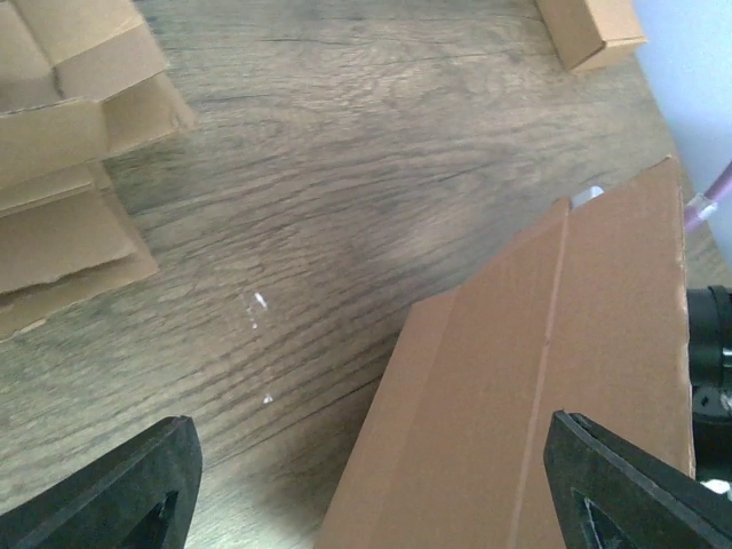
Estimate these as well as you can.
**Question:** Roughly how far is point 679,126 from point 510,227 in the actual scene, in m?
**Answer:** about 0.414 m

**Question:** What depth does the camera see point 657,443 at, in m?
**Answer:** about 0.115 m

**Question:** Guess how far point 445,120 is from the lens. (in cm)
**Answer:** about 40.9 cm

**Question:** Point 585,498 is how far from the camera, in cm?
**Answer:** about 8.0 cm

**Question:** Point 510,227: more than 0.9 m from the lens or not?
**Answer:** nope

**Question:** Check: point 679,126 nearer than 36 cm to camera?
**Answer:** nope

